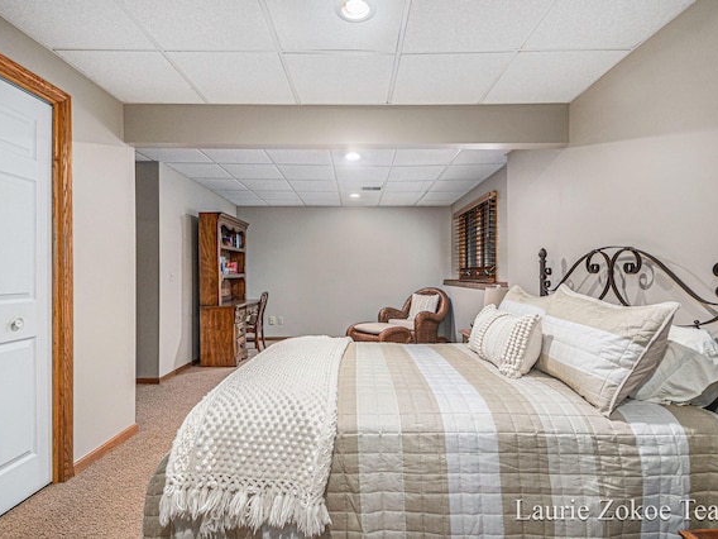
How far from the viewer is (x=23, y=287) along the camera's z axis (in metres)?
2.17

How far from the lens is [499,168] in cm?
464

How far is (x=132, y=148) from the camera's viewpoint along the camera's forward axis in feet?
10.2

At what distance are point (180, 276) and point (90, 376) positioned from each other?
2.55 metres

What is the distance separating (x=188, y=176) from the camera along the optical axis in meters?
5.15

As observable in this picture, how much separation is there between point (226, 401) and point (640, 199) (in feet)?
7.26

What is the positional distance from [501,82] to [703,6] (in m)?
1.03

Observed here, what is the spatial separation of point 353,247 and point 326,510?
5.97 m

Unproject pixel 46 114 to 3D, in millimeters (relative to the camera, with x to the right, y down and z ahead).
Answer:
(-1744, -863, 2329)

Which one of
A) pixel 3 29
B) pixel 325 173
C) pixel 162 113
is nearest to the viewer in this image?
pixel 3 29

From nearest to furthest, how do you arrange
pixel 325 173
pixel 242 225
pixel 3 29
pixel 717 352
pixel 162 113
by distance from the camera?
pixel 717 352, pixel 3 29, pixel 162 113, pixel 325 173, pixel 242 225

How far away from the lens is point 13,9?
1.92m

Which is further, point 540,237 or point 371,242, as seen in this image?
point 371,242

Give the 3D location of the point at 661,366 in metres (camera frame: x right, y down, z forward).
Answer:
(1.20, 0.38, 1.66)

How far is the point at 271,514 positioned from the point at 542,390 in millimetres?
1164

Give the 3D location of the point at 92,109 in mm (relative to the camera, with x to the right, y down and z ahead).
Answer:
(-1695, -1018, 2661)

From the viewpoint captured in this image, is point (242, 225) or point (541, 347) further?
point (242, 225)

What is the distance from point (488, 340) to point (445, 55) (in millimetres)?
1586

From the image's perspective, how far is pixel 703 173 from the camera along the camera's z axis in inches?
70.2

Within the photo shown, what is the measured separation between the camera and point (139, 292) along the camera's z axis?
4.54 m

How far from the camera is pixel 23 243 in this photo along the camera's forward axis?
217 centimetres

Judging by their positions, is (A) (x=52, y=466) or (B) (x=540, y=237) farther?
(B) (x=540, y=237)

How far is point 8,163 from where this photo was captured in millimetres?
2075
